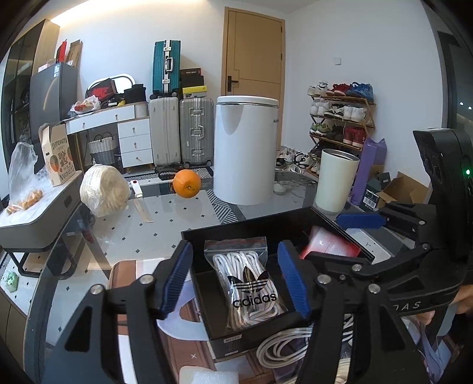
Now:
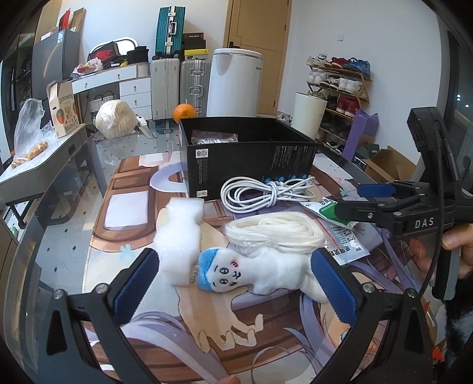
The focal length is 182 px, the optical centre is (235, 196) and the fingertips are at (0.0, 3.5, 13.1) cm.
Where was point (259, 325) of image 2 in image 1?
out of view
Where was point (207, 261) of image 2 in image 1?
out of view
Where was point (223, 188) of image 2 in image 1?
[260, 348]
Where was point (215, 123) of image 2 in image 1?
[235, 229]
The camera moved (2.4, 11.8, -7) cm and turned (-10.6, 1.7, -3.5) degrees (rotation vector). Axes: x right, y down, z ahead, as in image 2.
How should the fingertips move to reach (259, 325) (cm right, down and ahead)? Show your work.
In image 1: out of view, so can't triangulate
Depth by eye ≈ 11.2 cm
Right of the camera ≈ 1.8 cm
Down from the camera ≈ 9.8 cm
Offset = (right, down, depth) − fingertips = (1.8, 9.8, 11.2) − (0.0, 3.5, 13.1) = (1.8, 6.3, -1.9) cm
Would the fingertips close on that exact spot? no
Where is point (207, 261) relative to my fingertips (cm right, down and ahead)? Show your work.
In image 1: out of view, so can't triangulate
Depth by eye ≈ 12.5 cm
Right of the camera ≈ -2.1 cm
Down from the camera ≈ 4.8 cm
Offset = (right, down, depth) − fingertips = (-2.1, 4.8, 12.5) − (0.0, 3.5, 13.1) = (-2.1, 1.3, -0.6) cm
Would the fingertips close on that exact spot? maybe
